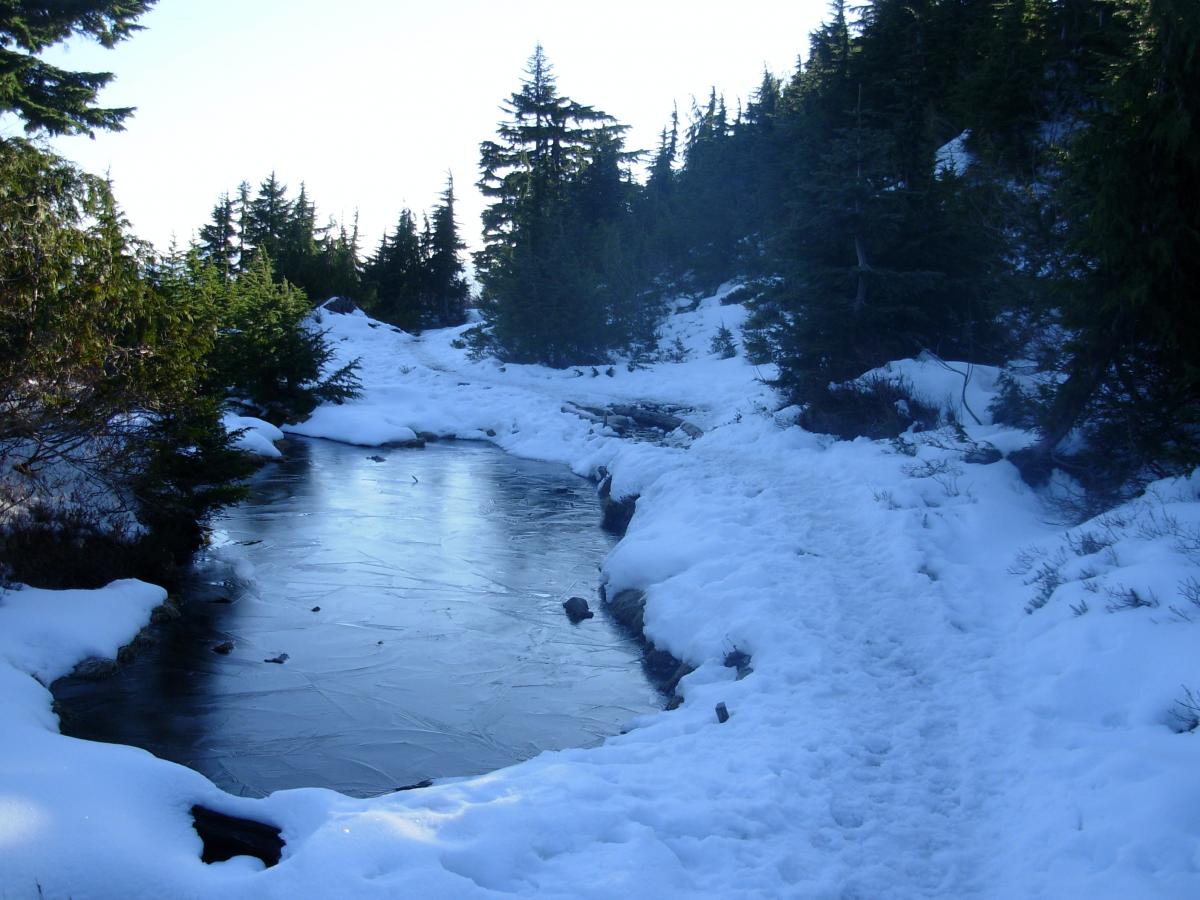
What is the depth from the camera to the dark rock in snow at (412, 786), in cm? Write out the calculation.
Opposite edges: (394, 791), (433, 781)
Actual size parallel to the image plane ≈ 30.7 cm
Size in the image = sqrt((433 - 394)^2 + (791 - 781)^2) = 40 px
Focal length ≈ 840 px
Distance = focal length * actual size / size in the image = 840 * 30.7 / 40 = 644.7 cm
